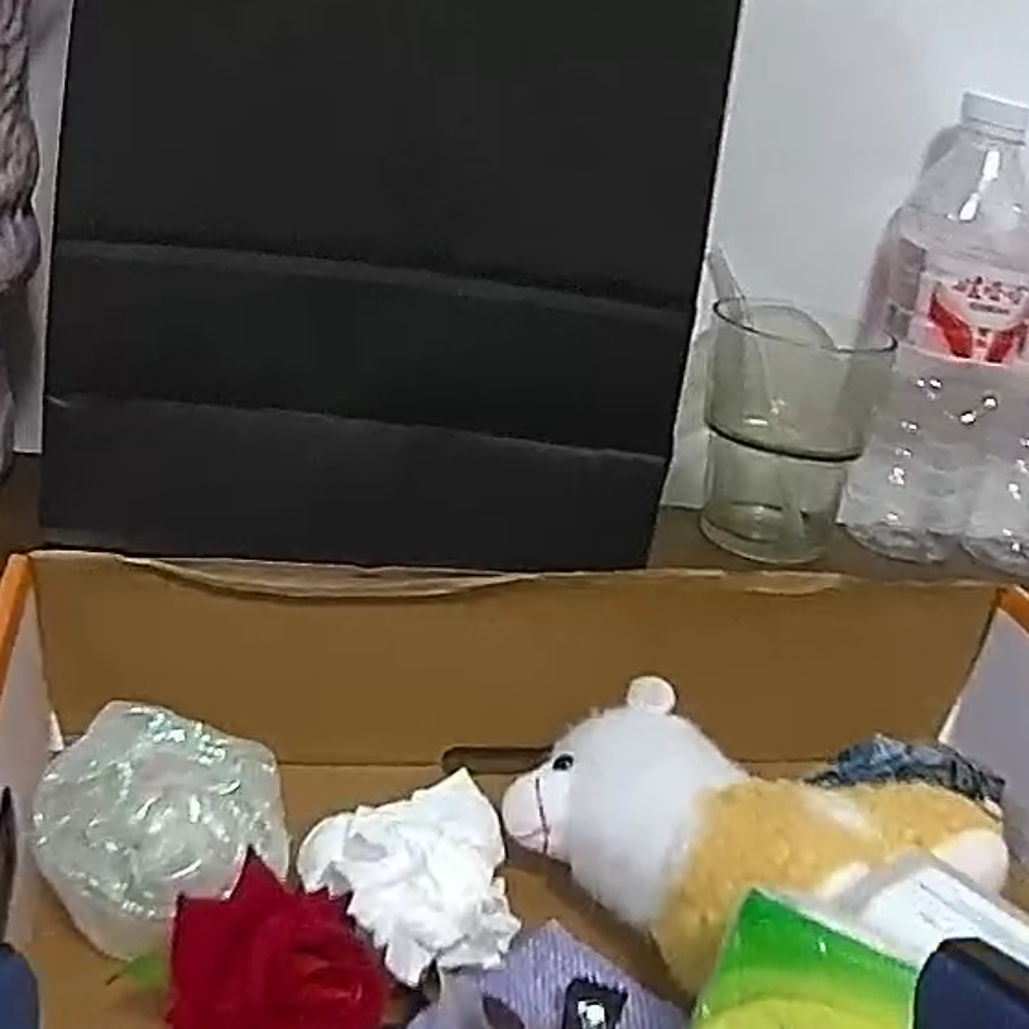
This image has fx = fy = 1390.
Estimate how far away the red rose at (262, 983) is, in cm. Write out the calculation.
Real span ≈ 4.8 cm
Endpoints: (168, 973), (387, 997)
Span in the image = √((387 - 168)² + (997 - 973)²) = 220 px
Distance = focal length · real span / span in the image = 1390 · 4.8 / 220 = 30.3 cm
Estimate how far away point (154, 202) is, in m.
0.51
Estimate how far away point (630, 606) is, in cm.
43.1
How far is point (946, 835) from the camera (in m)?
0.35
